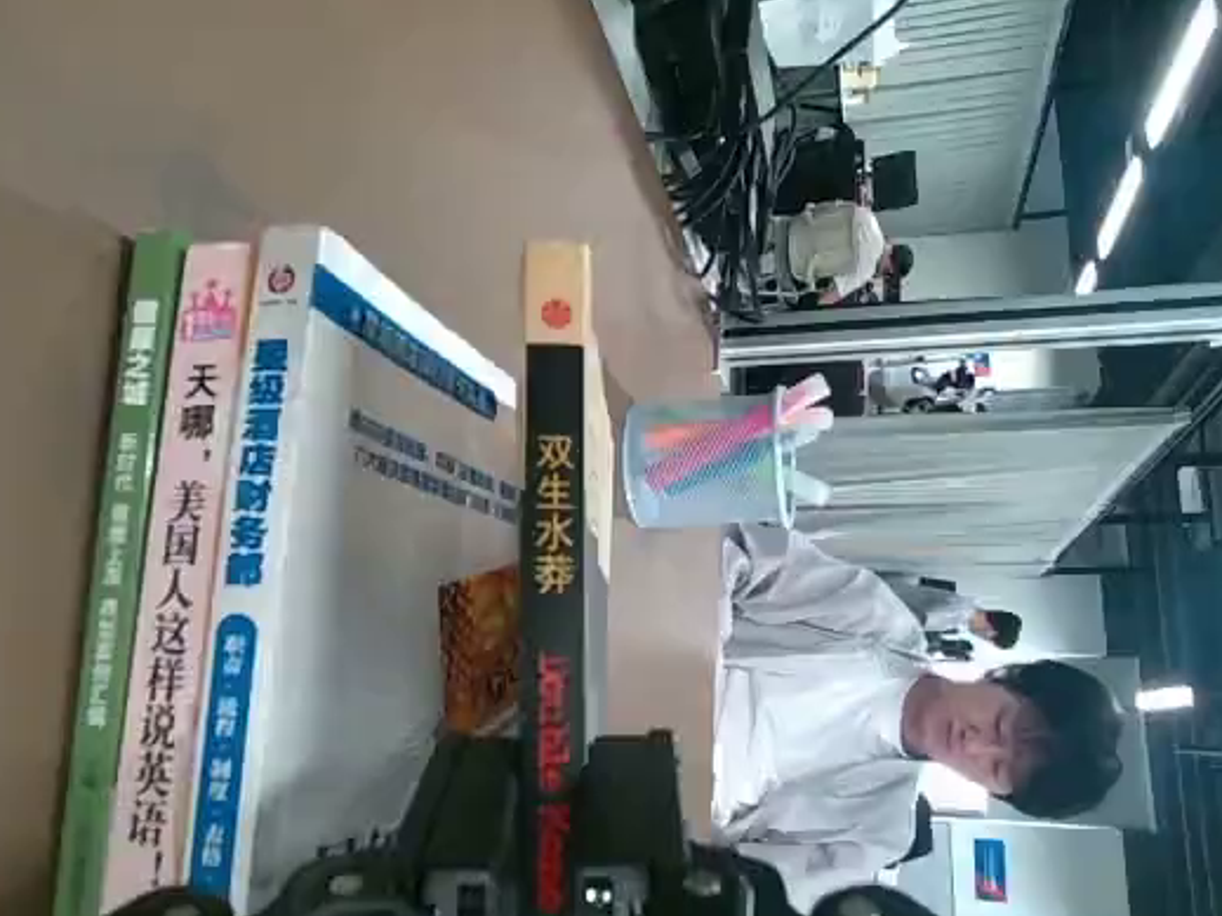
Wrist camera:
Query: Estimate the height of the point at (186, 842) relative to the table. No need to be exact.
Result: 3 cm
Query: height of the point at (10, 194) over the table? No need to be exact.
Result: 0 cm
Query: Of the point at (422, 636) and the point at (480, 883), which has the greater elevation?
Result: the point at (480, 883)
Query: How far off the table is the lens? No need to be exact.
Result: 15 cm
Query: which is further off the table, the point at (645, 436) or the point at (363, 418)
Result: the point at (363, 418)
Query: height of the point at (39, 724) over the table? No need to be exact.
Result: 0 cm
